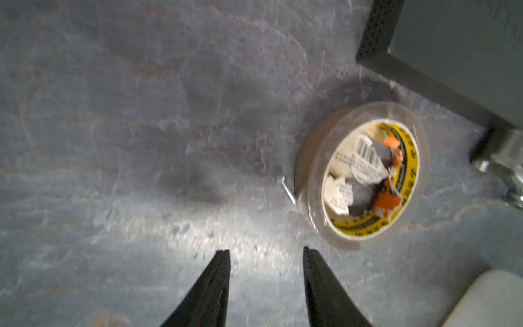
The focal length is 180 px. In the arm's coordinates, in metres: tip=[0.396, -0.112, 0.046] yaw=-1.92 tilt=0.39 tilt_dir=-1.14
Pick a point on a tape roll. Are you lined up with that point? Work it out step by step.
Tape roll: pixel (365, 230)
Going straight down, the gripper lands at: (249, 225)
Offset right in the image: about 0.085 m
Offset up in the image: about -0.009 m
Image right, in the arm's axes = (cos(yaw), sin(yaw)) = (cos(-1.92), sin(-1.92)) = (-0.342, -0.940)
Image up, in the arm's axes = (-sin(yaw), cos(yaw)) = (0.940, -0.342)
Move = offset right * image right + offset up * image up = 0.085 * (-0.342, -0.940) + (-0.009) * (0.940, -0.342) = (-0.038, -0.077) m
New position = tip + move = (0.396, -0.112) + (-0.038, -0.077) = (0.358, -0.189) m
Distance to move = sqrt((-0.038)^2 + (-0.077)^2) = 0.086 m
Lined up (within 0.02 m)? 0.086 >= 0.02, so no
